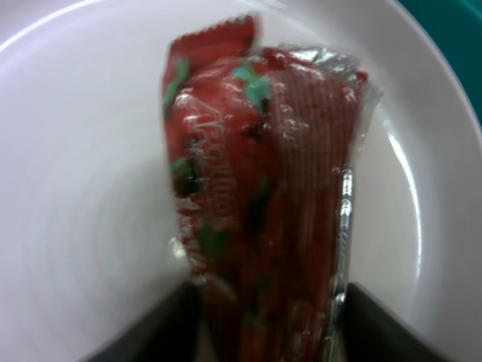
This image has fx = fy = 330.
Pushing the large white plate at (64, 264) from its left side in the image, would it travel toward the middle or the edge of the photo?
1) the middle
2) the edge
1
If the photo were rotated a quarter turn counterclockwise, would the large white plate at (64, 264) end up nearer the bottom or top?
1) top
2) bottom
2
